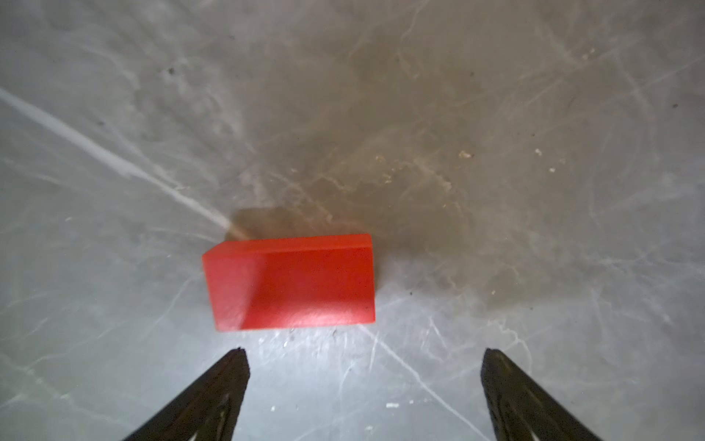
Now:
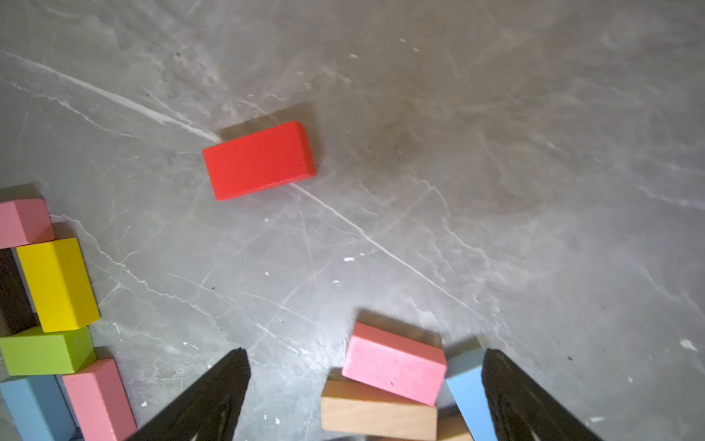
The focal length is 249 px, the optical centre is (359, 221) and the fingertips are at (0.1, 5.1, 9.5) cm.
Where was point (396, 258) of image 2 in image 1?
[453, 411]
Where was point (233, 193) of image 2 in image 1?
[247, 326]
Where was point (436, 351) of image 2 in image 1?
out of view
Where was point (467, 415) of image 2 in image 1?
out of view
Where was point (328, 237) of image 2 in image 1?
[371, 377]
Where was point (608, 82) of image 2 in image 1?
out of view
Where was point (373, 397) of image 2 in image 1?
out of view
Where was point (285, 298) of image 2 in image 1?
[295, 439]
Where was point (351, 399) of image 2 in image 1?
out of view
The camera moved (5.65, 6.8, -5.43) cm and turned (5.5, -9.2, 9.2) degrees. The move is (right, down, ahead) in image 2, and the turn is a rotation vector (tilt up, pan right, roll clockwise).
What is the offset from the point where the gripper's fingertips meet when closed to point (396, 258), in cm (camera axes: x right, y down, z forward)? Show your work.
Same point in image 1: (453, 411)
Lens distortion: small
Without the rotation = (453, 411) rotated by (-5.5, 9.2, -9.2) degrees = (551, 448)
Parallax in y = 448 − 258 = 190 px
Pixels from centre = 448 − 221 = 227 px
Depth = (focal length × move down − pixels from centre × move ahead) ÷ parallax = (249 × 6.8 − 227 × (-5.43)) ÷ 190 = (1693.2 − (-1232.61)) ÷ 190 = 2925.81 ÷ 190 = 15.4 cm
Right of the camera ≈ 2.3 cm
Down from the camera ≈ 2.1 cm
From the fingertips = (right, down, depth) − fingertips = (2.3, 2.1, 15.4) − (0.1, 5.1, 9.5) = (2.2, -3.0, 5.9) cm
Is that point where the fingertips would close? no
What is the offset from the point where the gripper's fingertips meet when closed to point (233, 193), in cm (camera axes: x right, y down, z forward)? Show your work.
Same point in image 1: (247, 326)
Lens distortion: small
Without the rotation = (247, 326) rotated by (-5.5, 9.2, -9.2) degrees = (308, 363)
Parallax in y = 363 − 193 = 170 px
Pixels from centre = 363 − 221 = 142 px
Depth = (focal length × move down − pixels from centre × move ahead) ÷ parallax = (249 × 6.8 − 142 × (-5.43)) ÷ 170 = (1693.2 − (-771.06)) ÷ 170 = 2464.26 ÷ 170 = 14.5 cm
Right of the camera = (x − centre x) × depth ÷ focal length = (233 − 359) × 14.5 ÷ 249 = -7.3 cm
Down from the camera = (y − centre y) × depth ÷ focal length = (193 − 221) × 14.5 ÷ 249 = -1.6 cm
From the fingertips = (right, down, depth) − fingertips = (-7.3, -1.6, 14.5) − (0.1, 5.1, 9.5) = (-7.4, -6.7, 5.0) cm
Is that point where the fingertips would close? no
